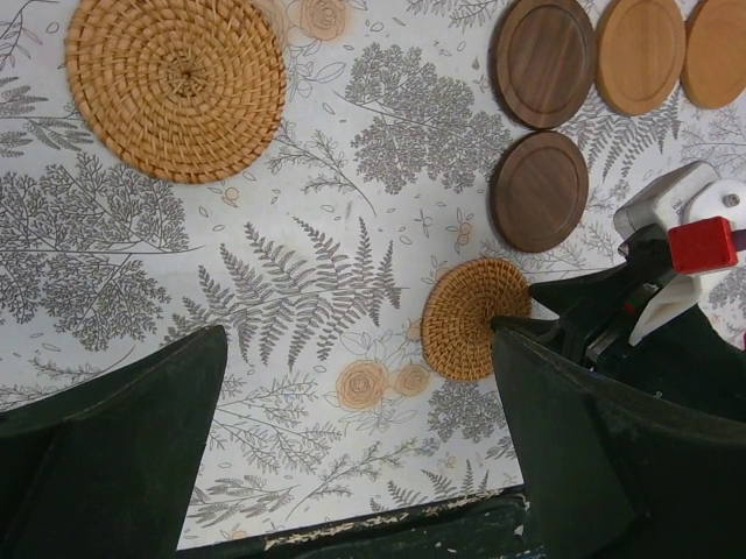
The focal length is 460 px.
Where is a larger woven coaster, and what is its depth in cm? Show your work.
Pixel: (175, 87)
Opposite edges: (70, 92), (284, 92)
Apparent size = 284 - 70 = 214 px
True size ≈ 10.7 cm
Depth = focal length × true size / apparent size = 460 × 10.7 / 214 = 23.0 cm
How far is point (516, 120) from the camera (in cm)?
32.2
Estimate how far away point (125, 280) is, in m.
0.255
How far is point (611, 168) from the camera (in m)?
0.366
